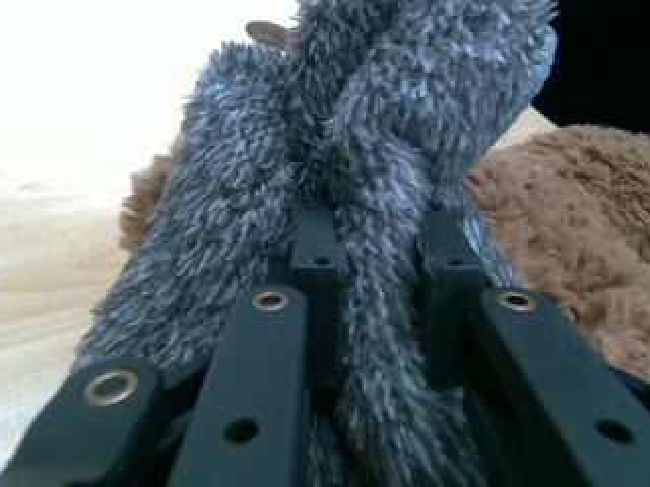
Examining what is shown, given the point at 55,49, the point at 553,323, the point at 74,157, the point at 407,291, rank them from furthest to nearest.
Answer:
the point at 55,49
the point at 74,157
the point at 407,291
the point at 553,323

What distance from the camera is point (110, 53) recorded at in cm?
30.8

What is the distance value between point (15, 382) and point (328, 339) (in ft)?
0.471

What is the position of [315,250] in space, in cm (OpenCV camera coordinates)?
(-0.2, 0.1, 8.8)

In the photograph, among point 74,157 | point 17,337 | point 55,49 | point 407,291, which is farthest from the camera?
point 55,49

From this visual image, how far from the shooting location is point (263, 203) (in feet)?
0.363

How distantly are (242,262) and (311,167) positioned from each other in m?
0.033

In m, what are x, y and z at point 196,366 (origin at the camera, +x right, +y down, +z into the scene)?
(-0.022, 0.021, 0.075)

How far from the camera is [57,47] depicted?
11.66 inches

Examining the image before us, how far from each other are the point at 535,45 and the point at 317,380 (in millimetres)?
97

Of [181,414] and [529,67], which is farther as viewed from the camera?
[529,67]

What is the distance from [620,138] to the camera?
20.1cm

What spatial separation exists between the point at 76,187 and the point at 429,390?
21.5 centimetres

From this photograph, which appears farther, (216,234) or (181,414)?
(216,234)

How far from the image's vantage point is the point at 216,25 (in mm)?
379

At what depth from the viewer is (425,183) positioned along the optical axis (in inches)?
4.12

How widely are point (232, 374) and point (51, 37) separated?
33.4 cm

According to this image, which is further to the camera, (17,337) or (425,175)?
(17,337)

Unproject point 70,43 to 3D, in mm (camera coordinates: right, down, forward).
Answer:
(-173, -136, 302)

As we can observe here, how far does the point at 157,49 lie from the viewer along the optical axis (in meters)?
0.329

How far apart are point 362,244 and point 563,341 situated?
0.139ft

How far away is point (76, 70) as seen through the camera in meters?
0.287

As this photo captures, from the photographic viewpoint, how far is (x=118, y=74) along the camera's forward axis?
0.975 ft
